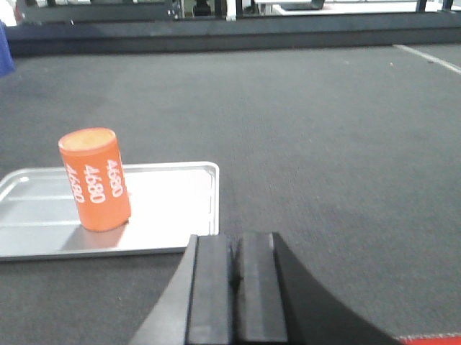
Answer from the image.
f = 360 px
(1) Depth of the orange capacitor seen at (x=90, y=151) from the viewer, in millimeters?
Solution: The camera is 286 mm from the orange capacitor seen at (x=90, y=151).
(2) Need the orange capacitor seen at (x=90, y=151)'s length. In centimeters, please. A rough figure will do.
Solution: It measures roughly 9 cm.
